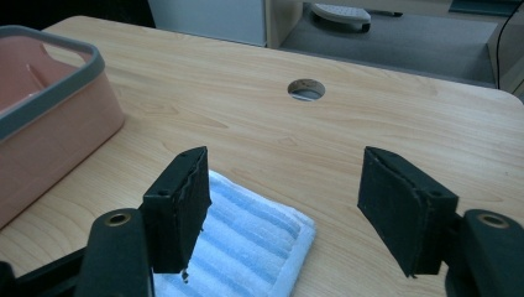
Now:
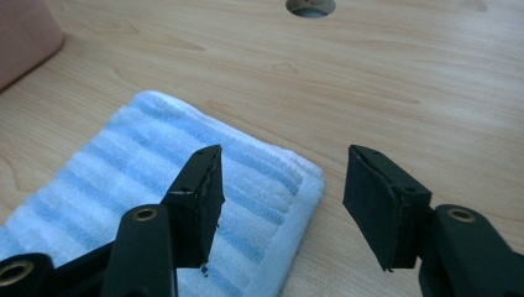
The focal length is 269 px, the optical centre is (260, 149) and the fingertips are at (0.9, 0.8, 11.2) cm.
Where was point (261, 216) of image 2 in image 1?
[274, 253]
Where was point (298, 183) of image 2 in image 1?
[298, 231]
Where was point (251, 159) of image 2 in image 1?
[266, 214]
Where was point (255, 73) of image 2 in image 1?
[266, 146]
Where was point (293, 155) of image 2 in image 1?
[294, 211]
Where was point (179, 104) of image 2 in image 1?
[217, 176]
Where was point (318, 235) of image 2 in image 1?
[313, 268]
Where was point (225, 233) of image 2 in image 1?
[250, 265]
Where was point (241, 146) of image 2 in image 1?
[259, 205]
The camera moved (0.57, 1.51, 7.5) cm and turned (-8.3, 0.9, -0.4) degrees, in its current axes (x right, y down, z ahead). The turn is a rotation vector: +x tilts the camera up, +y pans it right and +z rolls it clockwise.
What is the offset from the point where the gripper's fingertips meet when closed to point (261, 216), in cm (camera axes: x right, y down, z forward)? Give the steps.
Same point in image 1: (274, 253)
Lens distortion: small
Corrected for the turn = (274, 253) rotated by (8.3, -0.9, 0.4) degrees = (269, 210)
Disparity in x = 269 - 261 = 8 px, too small to triangulate
Depth ~ 12.6 cm
Right of the camera = (x - centre x) * depth / focal length = (261 - 260) * 12.6 / 269 = 0.0 cm
Down from the camera = (y - centre y) * depth / focal length = (216 - 149) * 12.6 / 269 = 3.1 cm
Offset = (right, down, depth) - fingertips = (0.0, 3.1, 12.6) - (0.9, 0.8, 11.2) = (-0.9, 2.3, 1.4) cm
Between the fingers? no
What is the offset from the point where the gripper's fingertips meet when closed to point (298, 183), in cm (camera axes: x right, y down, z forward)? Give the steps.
Same point in image 1: (298, 231)
Lens distortion: small
Corrected for the turn = (298, 231) rotated by (8.3, -0.9, 0.4) degrees = (292, 190)
Disparity in y = 190 - 183 = 7 px, too small to triangulate
Depth ~ 13.3 cm
Right of the camera = (x - centre x) * depth / focal length = (298 - 260) * 13.3 / 269 = 1.9 cm
Down from the camera = (y - centre y) * depth / focal length = (183 - 149) * 13.3 / 269 = 1.7 cm
Offset = (right, down, depth) - fingertips = (1.9, 1.7, 13.3) - (0.9, 0.8, 11.2) = (1.0, 0.9, 2.1) cm
Between the fingers? no
